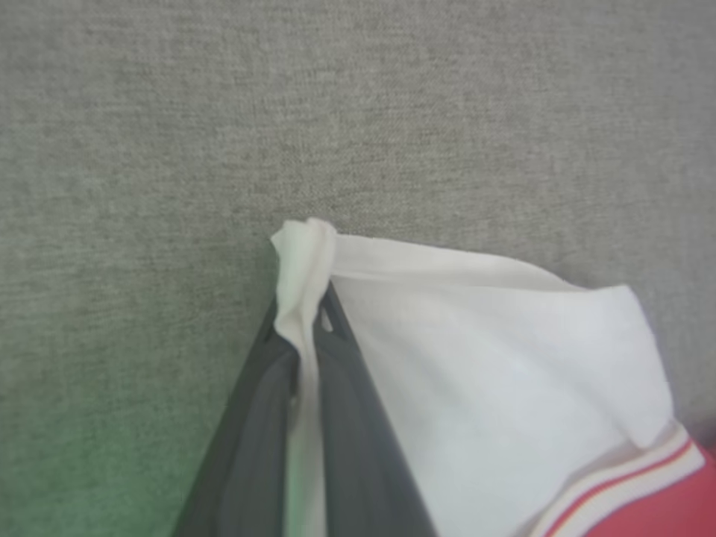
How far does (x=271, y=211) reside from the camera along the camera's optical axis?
93 millimetres

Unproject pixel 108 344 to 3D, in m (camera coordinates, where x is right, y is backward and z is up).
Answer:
(-0.060, -0.083, -0.018)

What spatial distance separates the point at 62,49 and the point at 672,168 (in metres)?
0.194

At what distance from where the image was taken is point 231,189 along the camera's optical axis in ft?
0.296

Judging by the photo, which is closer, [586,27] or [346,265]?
[346,265]

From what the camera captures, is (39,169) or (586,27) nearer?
(39,169)

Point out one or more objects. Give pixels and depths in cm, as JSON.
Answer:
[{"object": "white sleeve", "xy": [482, 357], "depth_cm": 11.0}]

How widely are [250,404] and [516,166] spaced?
0.102 m

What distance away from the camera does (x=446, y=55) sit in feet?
0.355

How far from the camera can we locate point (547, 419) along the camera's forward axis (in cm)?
11.8

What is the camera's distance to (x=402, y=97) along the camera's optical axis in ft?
0.341

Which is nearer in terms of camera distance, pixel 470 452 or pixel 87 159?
pixel 87 159

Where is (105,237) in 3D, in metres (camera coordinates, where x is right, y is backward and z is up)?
(-0.060, -0.082, 0.007)

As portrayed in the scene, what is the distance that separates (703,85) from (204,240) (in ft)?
0.627

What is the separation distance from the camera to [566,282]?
0.123 meters

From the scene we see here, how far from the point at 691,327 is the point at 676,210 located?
0.044m

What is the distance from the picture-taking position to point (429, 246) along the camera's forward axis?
10.8 cm

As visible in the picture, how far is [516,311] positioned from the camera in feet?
0.372
